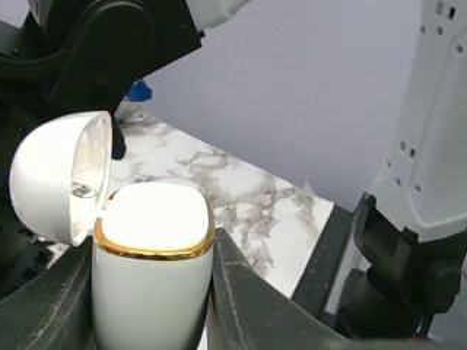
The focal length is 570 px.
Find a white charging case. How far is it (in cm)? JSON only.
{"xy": [153, 229], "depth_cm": 10.4}
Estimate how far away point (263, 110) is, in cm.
81.7
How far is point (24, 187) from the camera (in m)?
0.118
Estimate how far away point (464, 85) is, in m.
0.370
